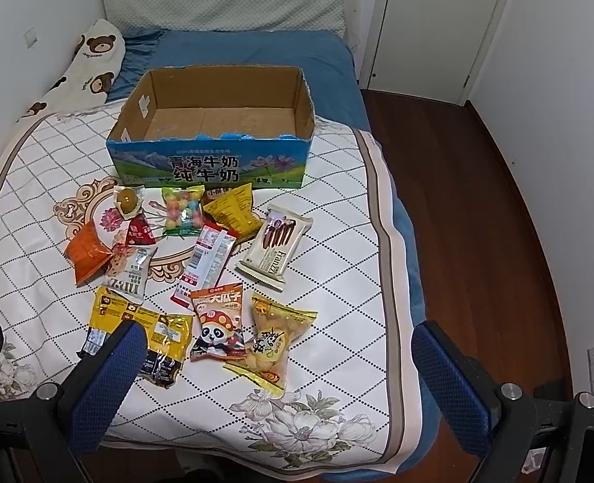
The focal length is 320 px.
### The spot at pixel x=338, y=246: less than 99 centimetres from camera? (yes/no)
yes

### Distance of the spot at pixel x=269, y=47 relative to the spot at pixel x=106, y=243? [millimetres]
Best guess: 1376 millimetres.

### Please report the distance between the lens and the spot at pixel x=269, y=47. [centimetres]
It's 139.7 centimetres away.

